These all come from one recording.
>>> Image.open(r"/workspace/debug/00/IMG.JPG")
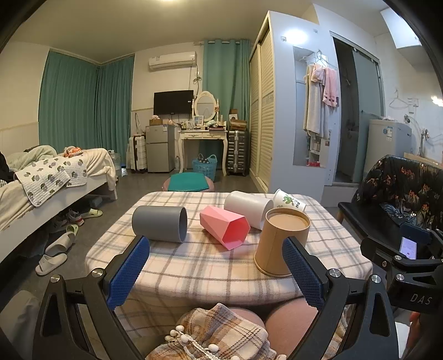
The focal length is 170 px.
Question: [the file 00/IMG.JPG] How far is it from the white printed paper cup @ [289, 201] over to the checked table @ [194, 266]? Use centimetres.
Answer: 26.3

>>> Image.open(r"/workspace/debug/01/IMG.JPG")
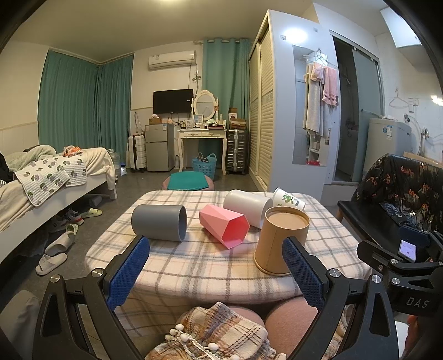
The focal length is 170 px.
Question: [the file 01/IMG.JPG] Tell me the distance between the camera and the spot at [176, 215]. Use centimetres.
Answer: 29.8

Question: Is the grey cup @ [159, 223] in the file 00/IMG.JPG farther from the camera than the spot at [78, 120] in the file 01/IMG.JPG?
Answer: No

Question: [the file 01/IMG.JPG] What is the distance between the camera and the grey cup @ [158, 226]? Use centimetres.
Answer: 29.6

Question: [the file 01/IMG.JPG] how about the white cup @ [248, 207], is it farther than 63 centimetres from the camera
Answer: No

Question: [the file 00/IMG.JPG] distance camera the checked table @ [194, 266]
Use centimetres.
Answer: 26.4

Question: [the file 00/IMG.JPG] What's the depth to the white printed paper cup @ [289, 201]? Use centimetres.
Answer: 38.0

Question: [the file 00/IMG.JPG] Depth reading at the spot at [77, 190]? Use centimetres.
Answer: 107.0

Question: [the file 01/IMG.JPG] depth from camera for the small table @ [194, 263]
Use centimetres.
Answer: 27.0

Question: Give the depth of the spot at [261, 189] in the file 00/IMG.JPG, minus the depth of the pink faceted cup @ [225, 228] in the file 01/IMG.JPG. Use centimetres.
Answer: 158.4

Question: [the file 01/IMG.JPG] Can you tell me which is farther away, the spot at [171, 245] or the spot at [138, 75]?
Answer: spot at [138, 75]

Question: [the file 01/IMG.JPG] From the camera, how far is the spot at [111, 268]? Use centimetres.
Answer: 6.8

